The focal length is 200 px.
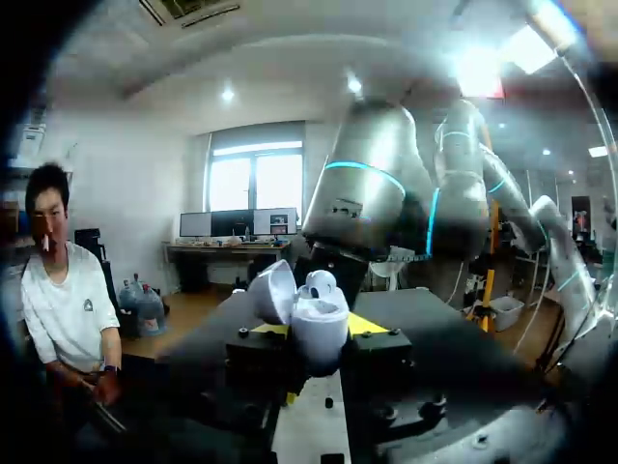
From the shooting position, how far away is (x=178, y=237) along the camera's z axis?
2.514m

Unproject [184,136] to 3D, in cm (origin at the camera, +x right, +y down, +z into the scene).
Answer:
(-213.9, -160.1, 246.5)

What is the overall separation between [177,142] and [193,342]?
126.03 inches

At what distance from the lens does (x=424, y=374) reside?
0.239 meters

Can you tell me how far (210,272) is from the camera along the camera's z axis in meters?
2.877

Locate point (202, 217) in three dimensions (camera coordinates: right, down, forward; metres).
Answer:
(-1.577, -0.251, 2.449)

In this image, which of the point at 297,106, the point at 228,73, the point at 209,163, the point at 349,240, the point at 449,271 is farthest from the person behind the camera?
the point at 209,163

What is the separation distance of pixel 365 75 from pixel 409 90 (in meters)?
0.634

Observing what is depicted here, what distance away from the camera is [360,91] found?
78.85 inches

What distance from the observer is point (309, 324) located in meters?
0.076

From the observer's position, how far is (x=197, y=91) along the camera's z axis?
162.5 cm

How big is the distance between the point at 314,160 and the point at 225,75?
1.730m

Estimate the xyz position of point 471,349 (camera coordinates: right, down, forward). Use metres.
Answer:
(0.300, 0.220, 0.265)

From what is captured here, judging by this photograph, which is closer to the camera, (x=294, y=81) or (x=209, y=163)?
(x=294, y=81)

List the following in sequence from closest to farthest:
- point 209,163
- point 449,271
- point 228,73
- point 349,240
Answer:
point 349,240
point 449,271
point 228,73
point 209,163

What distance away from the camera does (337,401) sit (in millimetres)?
205

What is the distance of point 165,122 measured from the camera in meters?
1.956

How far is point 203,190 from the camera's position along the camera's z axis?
281.6 centimetres

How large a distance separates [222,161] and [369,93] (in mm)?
2420

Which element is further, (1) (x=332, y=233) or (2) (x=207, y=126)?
(2) (x=207, y=126)

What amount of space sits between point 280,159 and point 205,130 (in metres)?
1.389

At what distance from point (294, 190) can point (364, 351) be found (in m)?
2.942

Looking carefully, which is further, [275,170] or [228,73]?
[275,170]
